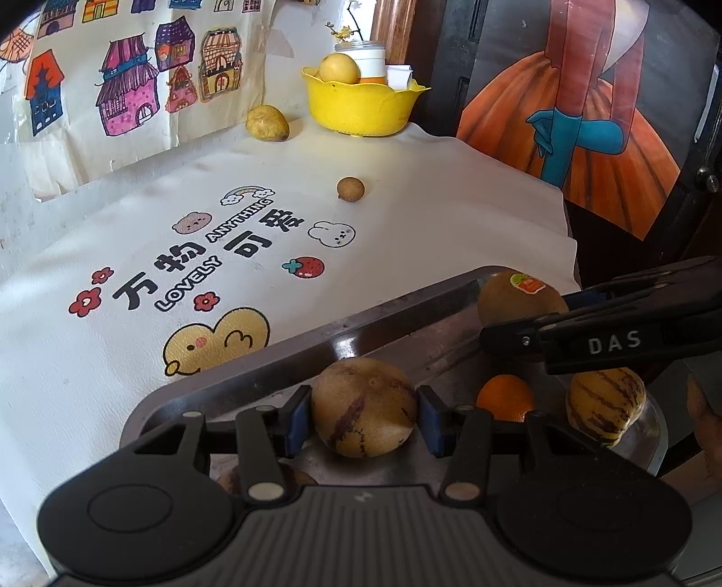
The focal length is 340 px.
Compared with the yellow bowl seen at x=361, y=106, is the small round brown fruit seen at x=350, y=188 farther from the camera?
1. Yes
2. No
2
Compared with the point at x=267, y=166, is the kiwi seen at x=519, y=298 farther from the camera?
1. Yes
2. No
2
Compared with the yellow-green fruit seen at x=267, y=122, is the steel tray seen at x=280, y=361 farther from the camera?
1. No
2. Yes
1
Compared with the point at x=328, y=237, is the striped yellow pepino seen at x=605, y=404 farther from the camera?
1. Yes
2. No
2
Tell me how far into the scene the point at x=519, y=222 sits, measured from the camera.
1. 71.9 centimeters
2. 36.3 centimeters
2
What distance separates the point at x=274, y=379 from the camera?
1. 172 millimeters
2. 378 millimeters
1
